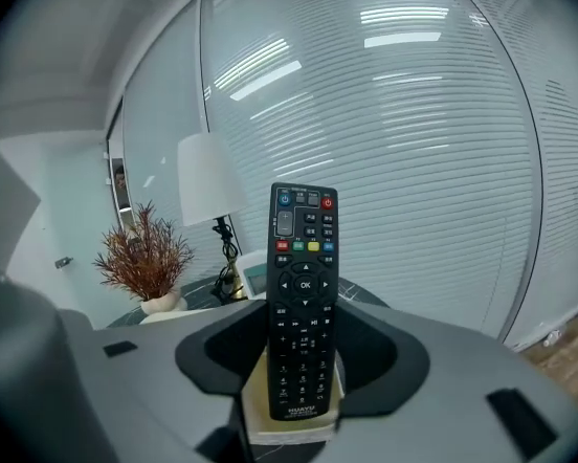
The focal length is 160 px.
Q: Pixel x=355, y=308 or pixel x=245, y=119, farther from camera?
A: Pixel x=245, y=119 is further.
Q: Find which of pixel x=349, y=335 and pixel x=281, y=109 lies farther from the camera.
A: Looks like pixel x=281, y=109.
Q: From where this photo was taken, how far away is pixel x=385, y=347?
A: Depth: 48 mm.
Q: From where this photo was taken, how far away is pixel x=261, y=333?
A: Looks like 89 mm.
Q: Next, the distance between pixel x=349, y=335 and pixel x=385, y=347.
A: Somewhere around 31 mm.
Q: From where this photo was taken, how far away is pixel x=311, y=207?
A: It's roughly 98 mm from the lens.
Q: distance pixel x=281, y=109 and pixel x=355, y=308
A: It comes to 487 mm.
